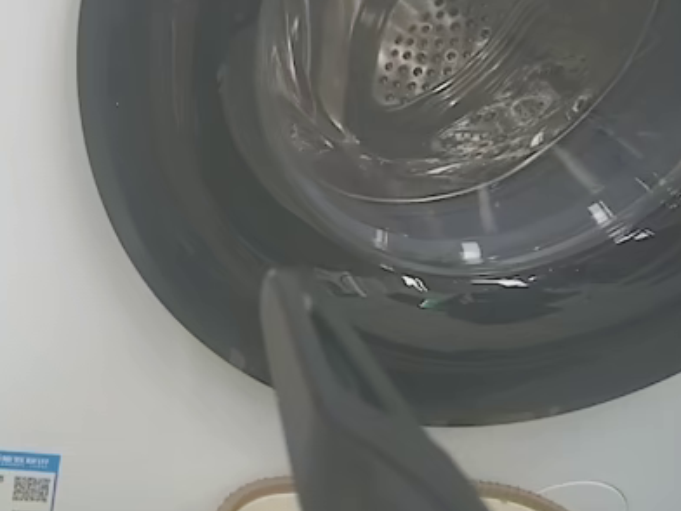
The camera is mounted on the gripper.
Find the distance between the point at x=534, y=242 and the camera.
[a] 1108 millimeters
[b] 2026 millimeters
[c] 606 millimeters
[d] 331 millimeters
[c]

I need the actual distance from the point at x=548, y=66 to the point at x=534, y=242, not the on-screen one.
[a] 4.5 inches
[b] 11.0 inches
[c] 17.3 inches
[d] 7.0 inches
[a]

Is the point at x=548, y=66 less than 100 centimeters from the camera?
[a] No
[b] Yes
[b]

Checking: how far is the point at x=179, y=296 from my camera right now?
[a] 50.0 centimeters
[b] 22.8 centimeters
[a]

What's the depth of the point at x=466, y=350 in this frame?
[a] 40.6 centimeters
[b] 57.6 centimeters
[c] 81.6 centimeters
[b]

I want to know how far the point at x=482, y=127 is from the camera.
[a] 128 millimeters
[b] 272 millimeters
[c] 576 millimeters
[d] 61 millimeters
[c]

